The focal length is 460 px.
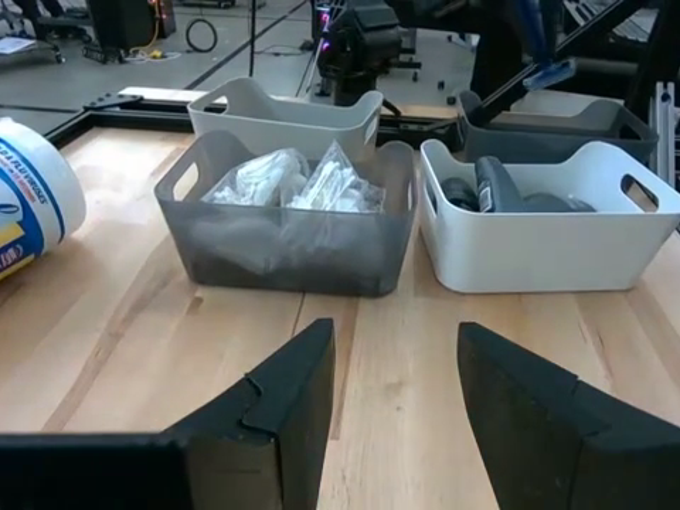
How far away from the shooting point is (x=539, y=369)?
7.8 cm

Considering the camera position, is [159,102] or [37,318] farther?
[159,102]

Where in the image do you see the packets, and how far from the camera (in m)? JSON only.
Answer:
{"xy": [284, 184], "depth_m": 0.388}

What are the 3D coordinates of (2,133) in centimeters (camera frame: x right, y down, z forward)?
(-25.9, -9.3, 35.8)

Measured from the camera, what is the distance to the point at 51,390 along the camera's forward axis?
0.965 ft

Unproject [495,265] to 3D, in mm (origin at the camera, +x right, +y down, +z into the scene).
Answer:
(121, 8, 353)

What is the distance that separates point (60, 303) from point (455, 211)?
309 millimetres

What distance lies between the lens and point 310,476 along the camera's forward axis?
0.081 metres

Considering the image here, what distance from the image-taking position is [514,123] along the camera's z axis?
55.6cm

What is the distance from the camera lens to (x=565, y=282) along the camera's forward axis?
0.369 m

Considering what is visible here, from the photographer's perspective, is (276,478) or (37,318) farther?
(37,318)

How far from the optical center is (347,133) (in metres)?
0.451

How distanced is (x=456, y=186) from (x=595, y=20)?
0.269 m

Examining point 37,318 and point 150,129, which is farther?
point 150,129

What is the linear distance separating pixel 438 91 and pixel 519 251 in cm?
321.4

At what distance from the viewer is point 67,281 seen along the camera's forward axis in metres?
0.381

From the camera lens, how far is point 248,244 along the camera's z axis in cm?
35.1

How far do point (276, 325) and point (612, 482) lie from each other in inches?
12.01
